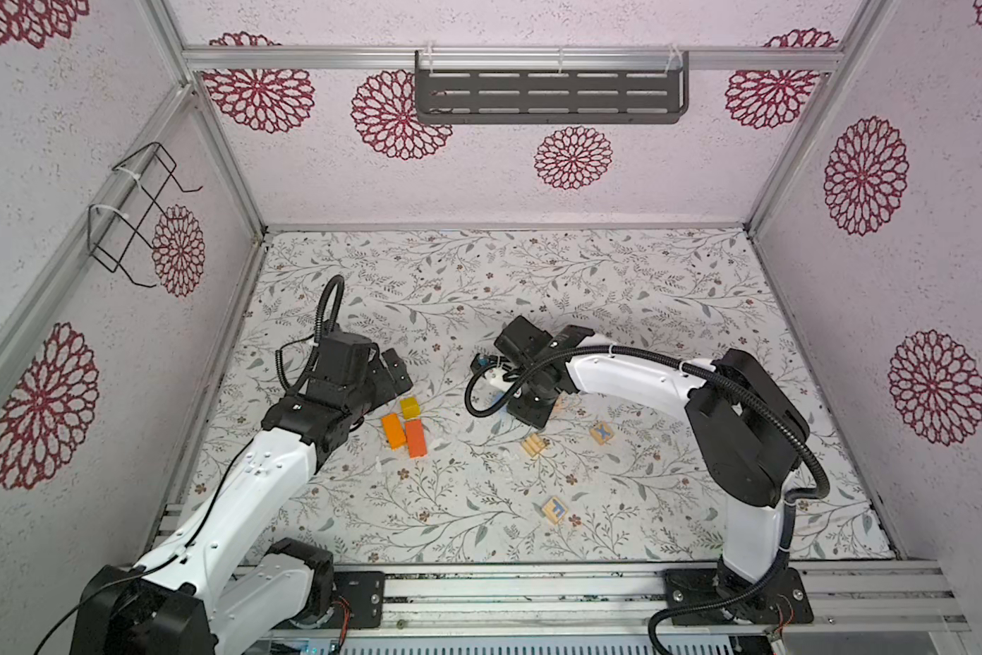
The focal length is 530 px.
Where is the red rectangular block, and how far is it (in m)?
(413, 429), 0.921 m
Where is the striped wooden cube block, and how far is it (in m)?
(531, 445), 0.893 m
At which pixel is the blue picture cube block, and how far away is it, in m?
(554, 509), 0.824 m
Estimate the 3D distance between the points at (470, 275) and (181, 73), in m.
0.661
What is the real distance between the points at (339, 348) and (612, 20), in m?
0.726
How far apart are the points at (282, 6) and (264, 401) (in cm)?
69.5
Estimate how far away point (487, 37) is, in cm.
94.1
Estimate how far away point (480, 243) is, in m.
1.214
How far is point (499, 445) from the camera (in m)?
0.909
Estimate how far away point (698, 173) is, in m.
1.170
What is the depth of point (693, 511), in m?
0.837
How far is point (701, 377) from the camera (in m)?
0.529
